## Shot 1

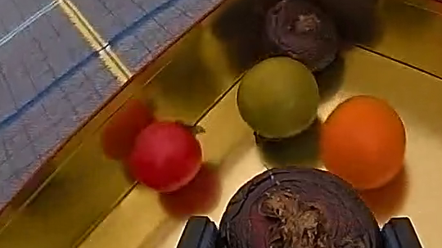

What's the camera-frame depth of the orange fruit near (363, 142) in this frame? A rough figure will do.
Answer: 189 mm
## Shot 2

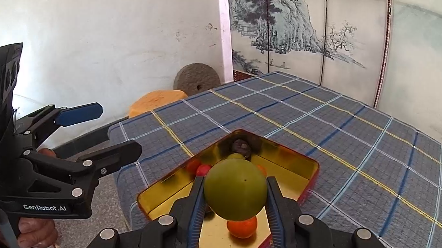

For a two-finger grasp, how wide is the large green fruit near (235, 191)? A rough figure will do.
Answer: 37 mm
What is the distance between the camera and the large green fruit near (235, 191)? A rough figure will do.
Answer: 102 mm
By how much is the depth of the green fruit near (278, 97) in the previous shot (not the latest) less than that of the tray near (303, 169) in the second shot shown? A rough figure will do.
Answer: 116 mm
